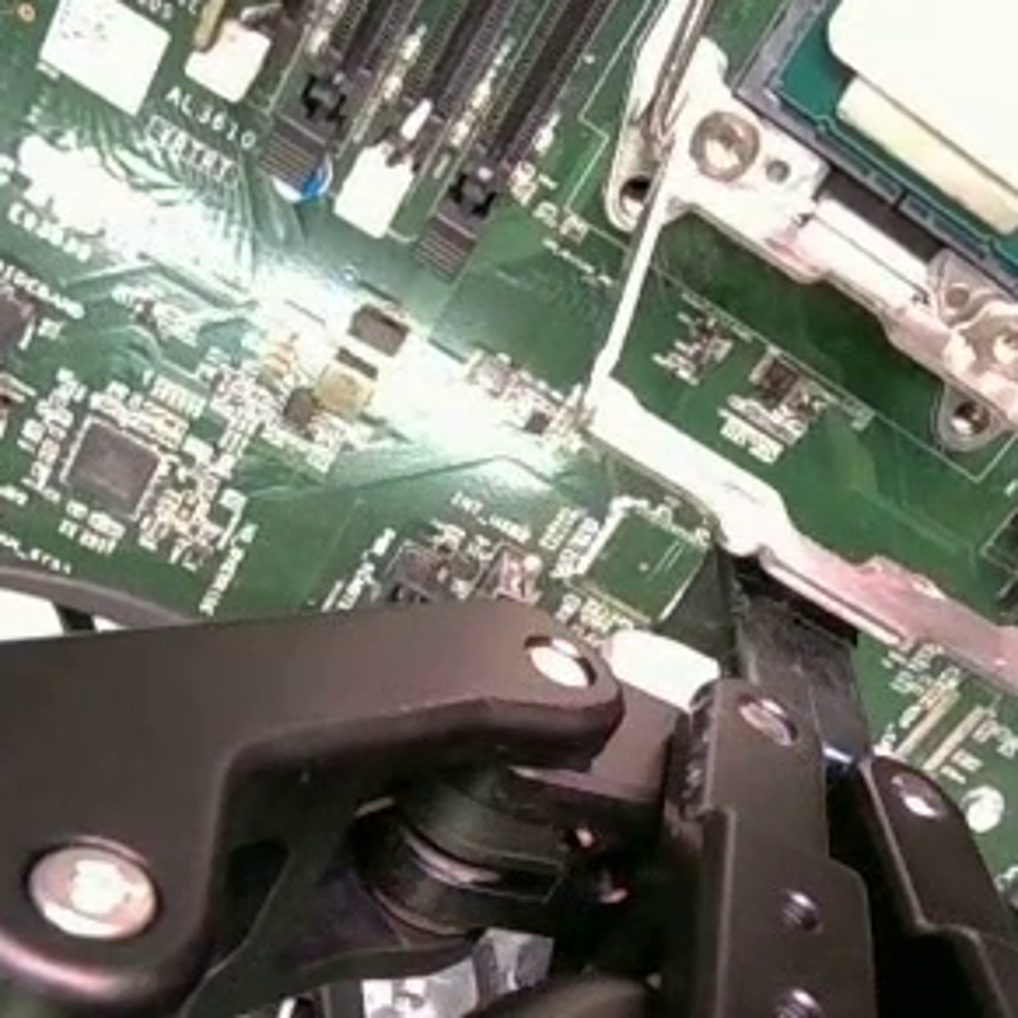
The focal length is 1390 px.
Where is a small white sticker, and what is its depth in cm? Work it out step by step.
Pixel: (106, 47)
Opposite edges: (81, 87), (127, 8)
Size in the image = sqrt((127 - 81)**2 + (87 - 8)**2) = 91 px
Physical size ~ 1.1 cm
Depth = focal length * physical size / size in the image = 1390 * 1.1 / 91 = 16.8 cm
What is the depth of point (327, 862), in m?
0.103
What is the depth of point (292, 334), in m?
0.192
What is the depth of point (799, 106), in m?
0.172
